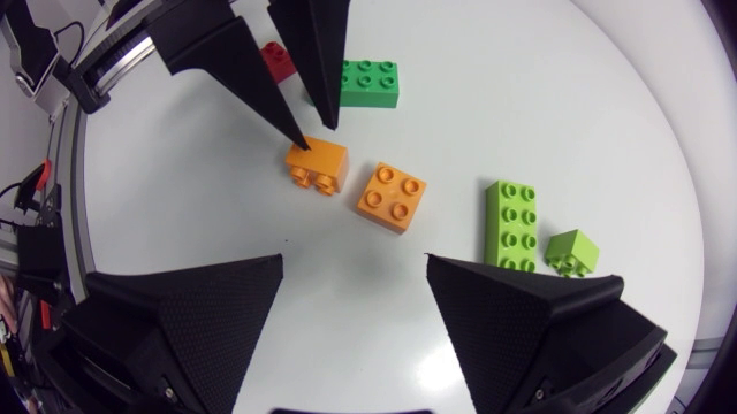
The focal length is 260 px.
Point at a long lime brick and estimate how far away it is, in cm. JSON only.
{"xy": [510, 224], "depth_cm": 14.4}
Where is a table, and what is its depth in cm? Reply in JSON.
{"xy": [334, 299], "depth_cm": 15.0}
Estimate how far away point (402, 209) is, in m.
0.146
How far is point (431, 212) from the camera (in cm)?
16.6
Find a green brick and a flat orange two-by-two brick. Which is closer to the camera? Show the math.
Green brick: at (369, 84), depth ≈ 17.0 cm
Flat orange two-by-two brick: at (392, 197), depth ≈ 14.9 cm
Depths: 14.9 < 17.0
Closer to the camera: flat orange two-by-two brick
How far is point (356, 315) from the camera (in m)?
0.147
